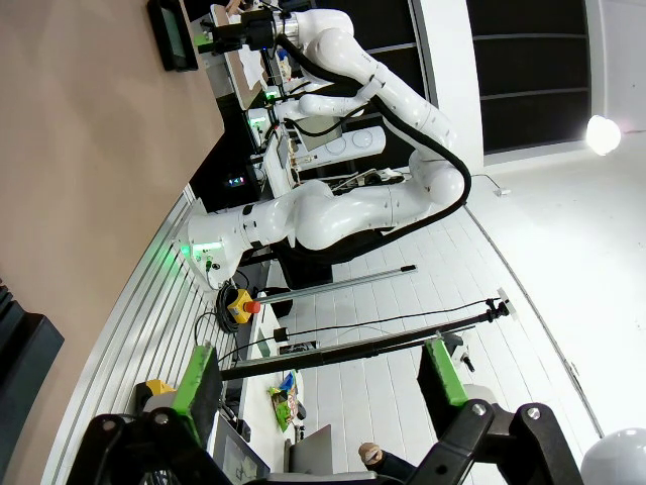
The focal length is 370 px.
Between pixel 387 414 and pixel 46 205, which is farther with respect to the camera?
pixel 387 414

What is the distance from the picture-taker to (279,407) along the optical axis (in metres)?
1.091

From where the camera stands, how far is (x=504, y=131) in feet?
15.306

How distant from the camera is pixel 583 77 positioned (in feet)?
13.454

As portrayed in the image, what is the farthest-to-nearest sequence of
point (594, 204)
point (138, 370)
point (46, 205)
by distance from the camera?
point (594, 204), point (138, 370), point (46, 205)

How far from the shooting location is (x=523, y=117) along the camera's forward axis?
453.0cm

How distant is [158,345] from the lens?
0.682 meters

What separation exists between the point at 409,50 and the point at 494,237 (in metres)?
2.567

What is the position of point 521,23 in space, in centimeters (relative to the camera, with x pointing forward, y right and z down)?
(372.8, 268.1, -301.7)

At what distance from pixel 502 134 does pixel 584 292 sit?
2.933 meters

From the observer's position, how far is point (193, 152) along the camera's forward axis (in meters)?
0.720

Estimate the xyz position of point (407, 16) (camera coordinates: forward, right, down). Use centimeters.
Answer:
(382.8, 106.1, -287.9)

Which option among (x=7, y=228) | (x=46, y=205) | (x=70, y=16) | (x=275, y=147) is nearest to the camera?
(x=7, y=228)

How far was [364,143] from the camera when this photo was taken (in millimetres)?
3492

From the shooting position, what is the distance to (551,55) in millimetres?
3954

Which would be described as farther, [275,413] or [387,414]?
[387,414]

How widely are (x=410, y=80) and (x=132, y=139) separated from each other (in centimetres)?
457.5

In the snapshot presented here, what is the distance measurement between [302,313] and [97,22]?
314.5 centimetres

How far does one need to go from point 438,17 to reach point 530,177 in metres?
2.398

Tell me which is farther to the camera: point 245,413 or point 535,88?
point 535,88

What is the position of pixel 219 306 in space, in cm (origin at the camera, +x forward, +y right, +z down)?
(99.5, -28.9, 16.5)

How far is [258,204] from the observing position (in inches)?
37.06

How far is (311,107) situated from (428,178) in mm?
1160
